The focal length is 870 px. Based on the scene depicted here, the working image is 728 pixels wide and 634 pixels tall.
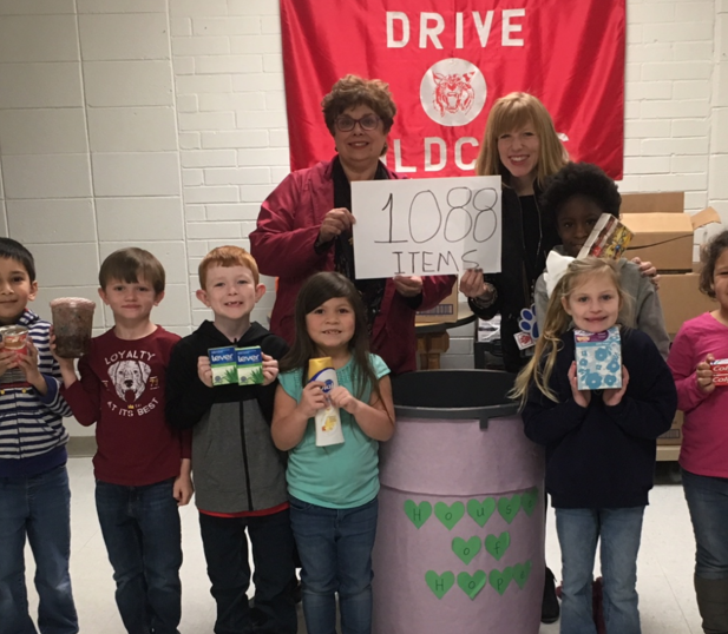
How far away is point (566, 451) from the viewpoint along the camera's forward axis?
6.93ft

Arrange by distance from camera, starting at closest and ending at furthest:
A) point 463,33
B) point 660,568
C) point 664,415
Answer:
1. point 664,415
2. point 660,568
3. point 463,33

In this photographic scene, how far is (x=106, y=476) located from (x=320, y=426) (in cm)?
63

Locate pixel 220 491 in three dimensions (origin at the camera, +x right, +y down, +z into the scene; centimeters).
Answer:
(-37, 45, 222)

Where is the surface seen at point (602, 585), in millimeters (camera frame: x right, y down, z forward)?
(624, 703, 2279)

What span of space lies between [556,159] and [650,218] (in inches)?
59.0

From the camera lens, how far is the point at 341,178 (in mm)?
2475

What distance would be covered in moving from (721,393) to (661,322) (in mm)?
228

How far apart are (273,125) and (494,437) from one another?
256 cm

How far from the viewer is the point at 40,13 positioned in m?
4.24

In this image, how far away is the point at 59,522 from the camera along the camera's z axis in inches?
93.5

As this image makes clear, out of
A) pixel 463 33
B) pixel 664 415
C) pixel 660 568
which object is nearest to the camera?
pixel 664 415

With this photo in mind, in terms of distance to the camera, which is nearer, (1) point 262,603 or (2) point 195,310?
(1) point 262,603

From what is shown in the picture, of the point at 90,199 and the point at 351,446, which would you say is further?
the point at 90,199

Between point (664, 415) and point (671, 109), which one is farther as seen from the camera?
point (671, 109)

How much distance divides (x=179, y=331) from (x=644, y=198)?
7.81 ft

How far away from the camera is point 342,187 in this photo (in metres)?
2.47

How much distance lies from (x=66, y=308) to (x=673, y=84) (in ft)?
10.5

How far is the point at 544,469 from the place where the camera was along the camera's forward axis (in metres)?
2.37

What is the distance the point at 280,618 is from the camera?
92.2 inches

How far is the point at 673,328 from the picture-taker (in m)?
3.69

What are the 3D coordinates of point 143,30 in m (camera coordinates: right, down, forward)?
(-1.07, -1.39, 4.25)

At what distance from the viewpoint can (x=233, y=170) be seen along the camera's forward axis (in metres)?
4.38
